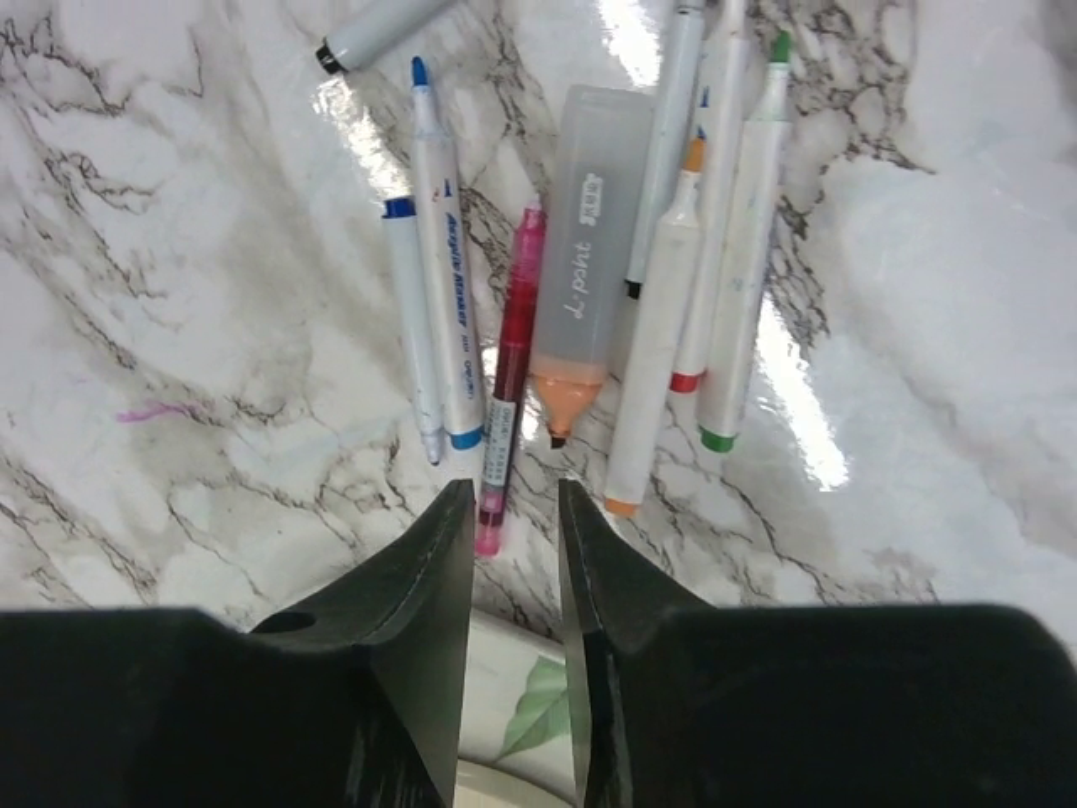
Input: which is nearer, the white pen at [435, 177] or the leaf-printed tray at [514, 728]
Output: The white pen
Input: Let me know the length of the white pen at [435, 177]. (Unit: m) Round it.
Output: 0.11 metres
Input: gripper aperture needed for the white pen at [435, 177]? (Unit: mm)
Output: 12 millimetres
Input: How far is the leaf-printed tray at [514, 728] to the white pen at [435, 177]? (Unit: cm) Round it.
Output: 21 centimetres
